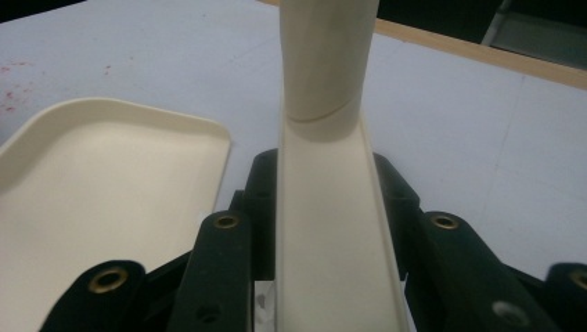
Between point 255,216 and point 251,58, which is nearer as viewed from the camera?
point 255,216

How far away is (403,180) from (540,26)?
1.63m

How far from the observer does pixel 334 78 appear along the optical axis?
8.6 centimetres

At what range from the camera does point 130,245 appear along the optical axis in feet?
0.50

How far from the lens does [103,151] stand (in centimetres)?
18.7

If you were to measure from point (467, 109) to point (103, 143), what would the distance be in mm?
270

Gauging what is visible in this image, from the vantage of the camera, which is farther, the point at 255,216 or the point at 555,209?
the point at 555,209

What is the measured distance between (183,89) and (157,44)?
0.10m

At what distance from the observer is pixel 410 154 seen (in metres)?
0.21

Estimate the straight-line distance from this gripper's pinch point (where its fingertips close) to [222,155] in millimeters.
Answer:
105

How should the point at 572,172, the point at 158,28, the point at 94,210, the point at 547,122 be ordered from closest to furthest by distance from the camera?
the point at 94,210, the point at 572,172, the point at 547,122, the point at 158,28

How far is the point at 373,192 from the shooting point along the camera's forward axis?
8.3 centimetres

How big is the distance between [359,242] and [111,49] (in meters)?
0.34

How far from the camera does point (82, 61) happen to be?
28.5 cm

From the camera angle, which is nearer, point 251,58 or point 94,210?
point 94,210

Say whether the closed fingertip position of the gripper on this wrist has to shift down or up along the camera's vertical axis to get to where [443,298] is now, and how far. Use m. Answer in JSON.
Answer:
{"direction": "down", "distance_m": 0.018}

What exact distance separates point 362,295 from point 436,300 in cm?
1.5

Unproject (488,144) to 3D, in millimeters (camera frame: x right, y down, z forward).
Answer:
(140, -15, 215)

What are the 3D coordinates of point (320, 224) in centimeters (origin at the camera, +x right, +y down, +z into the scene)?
(0.7, 1.5, 7.6)

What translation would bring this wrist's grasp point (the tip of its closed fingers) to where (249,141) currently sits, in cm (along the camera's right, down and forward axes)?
(-3.9, -2.3, 9.8)

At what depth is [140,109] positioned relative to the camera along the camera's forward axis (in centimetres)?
19.1

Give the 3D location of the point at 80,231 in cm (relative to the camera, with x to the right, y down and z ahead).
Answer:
(-11.2, 3.5, 15.8)

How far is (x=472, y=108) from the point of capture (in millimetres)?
246

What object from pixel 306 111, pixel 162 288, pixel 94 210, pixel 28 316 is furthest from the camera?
pixel 94 210

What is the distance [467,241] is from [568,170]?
0.20 meters

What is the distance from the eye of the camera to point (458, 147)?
212mm

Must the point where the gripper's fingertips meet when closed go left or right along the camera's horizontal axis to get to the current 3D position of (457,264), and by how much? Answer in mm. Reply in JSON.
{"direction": "right", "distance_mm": 23}
